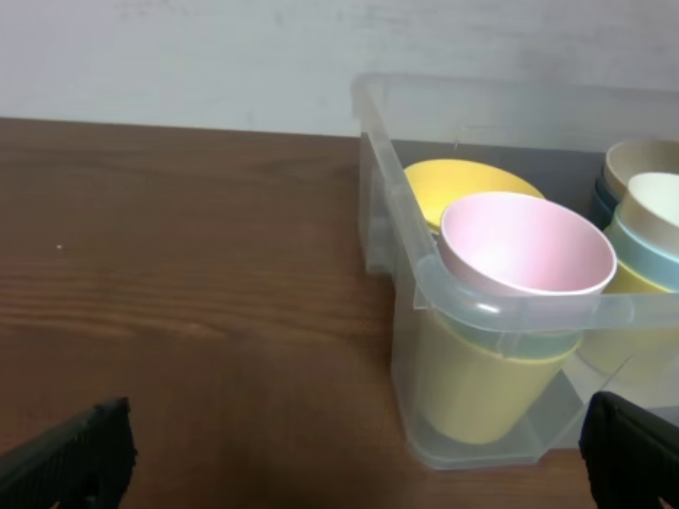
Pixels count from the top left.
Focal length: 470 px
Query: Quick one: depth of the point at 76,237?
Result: It's 0.398 m away.
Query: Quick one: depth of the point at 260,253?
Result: It's 0.401 m away.
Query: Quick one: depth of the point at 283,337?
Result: It's 0.328 m away.
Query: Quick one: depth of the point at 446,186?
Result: It's 0.406 m away.
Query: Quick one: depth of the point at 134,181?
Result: It's 0.474 m away.
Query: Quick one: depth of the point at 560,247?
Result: It's 0.227 m away.
